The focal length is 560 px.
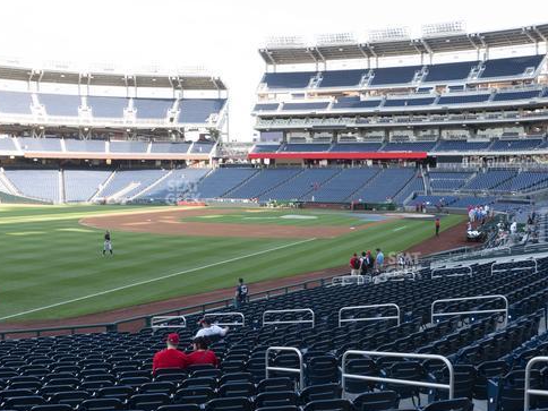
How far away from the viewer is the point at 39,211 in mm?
64306

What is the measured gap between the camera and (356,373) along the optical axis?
27.8 ft

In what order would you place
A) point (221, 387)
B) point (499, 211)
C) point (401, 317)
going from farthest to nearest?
point (499, 211)
point (401, 317)
point (221, 387)

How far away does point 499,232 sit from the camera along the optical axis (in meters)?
35.3

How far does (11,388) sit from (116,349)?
3.99 m

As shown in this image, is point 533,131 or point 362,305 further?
point 533,131

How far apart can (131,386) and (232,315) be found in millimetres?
8568

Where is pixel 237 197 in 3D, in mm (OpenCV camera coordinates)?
(-5127, -1090, 79282)

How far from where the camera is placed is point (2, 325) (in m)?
19.6

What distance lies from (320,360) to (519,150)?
67.8 metres

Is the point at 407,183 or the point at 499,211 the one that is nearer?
the point at 499,211

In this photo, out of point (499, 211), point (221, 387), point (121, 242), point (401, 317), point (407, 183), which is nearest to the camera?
point (221, 387)

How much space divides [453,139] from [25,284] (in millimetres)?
65856

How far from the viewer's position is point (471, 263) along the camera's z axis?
25154 mm

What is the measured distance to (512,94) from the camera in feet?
238

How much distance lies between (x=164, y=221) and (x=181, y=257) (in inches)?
854

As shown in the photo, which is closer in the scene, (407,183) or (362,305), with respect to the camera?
(362,305)

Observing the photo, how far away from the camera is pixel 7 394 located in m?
7.71

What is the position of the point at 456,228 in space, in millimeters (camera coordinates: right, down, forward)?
(15022, 1866, 45746)

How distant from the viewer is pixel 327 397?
22.3 ft

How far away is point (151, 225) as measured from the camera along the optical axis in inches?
1966

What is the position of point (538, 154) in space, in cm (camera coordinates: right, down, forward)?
(3215, -619, 6748)

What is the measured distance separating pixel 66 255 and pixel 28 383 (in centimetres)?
2554
